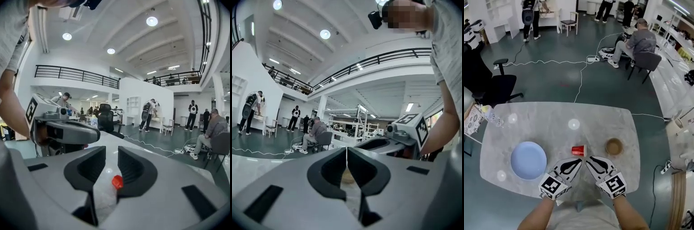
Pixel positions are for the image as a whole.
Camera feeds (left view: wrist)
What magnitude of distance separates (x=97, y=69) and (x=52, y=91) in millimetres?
3593

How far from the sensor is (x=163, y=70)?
18.156 feet

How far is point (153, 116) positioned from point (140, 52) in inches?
210.08

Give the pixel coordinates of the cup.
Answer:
(117, 181)

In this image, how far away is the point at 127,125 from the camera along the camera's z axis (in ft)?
13.991

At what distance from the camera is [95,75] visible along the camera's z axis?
427.9 centimetres

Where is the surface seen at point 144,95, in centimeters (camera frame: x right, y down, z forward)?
(175.6, -118.1, 375.2)

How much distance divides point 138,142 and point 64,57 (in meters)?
5.978

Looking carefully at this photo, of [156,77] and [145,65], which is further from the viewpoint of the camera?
[145,65]

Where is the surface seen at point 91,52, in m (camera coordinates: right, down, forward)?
(-1.714, -4.548, 3.629)

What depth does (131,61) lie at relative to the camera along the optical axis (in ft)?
17.873

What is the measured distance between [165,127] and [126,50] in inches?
241.19

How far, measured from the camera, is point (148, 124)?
301.0cm

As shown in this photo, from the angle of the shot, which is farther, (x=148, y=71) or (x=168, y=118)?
(x=148, y=71)

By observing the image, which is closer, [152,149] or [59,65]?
[152,149]

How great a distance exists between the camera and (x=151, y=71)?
21.125 feet

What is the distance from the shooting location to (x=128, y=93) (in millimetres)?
4613

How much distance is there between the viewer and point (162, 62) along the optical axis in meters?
4.762
